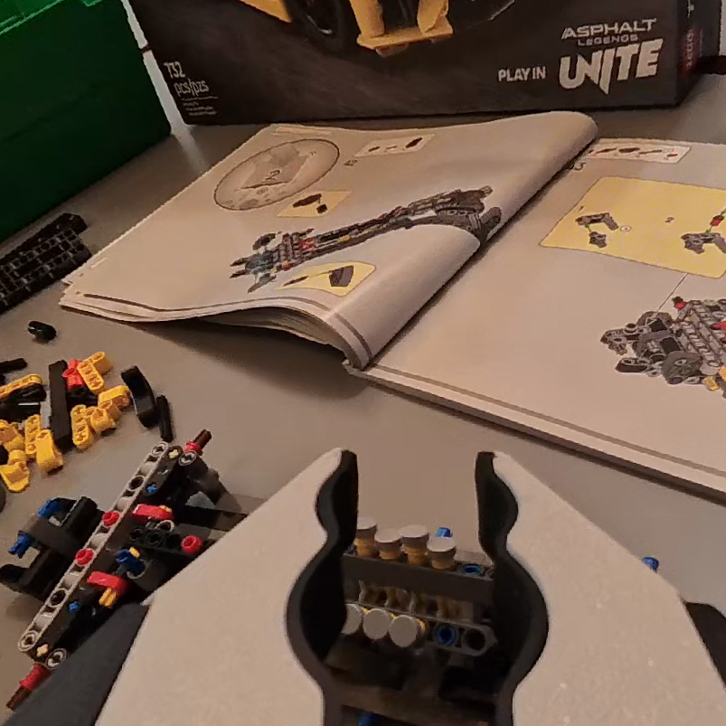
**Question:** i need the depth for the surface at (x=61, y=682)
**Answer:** 8.0 cm.

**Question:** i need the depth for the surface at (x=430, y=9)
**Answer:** 45.9 cm.

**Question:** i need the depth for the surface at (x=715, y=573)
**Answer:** 19.1 cm.

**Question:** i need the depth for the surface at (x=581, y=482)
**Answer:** 23.4 cm.

